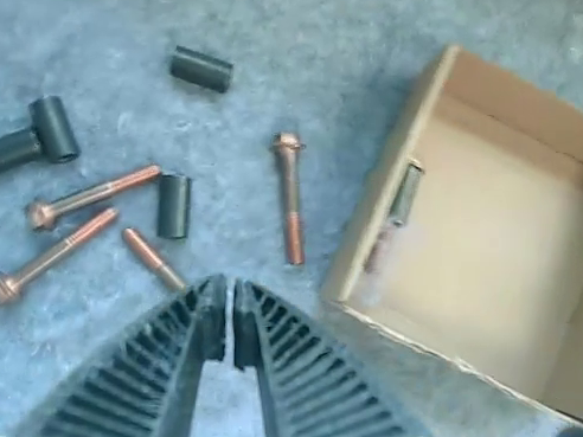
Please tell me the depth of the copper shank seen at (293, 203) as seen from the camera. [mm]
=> about 305 millimeters
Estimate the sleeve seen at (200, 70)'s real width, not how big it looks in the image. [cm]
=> about 1.8 centimeters
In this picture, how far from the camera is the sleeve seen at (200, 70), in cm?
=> about 30.4 centimeters
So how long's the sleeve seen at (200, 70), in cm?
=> about 3.5 centimeters
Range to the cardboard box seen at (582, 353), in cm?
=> about 30.3 centimeters
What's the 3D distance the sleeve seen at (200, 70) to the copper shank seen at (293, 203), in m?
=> about 0.092 meters
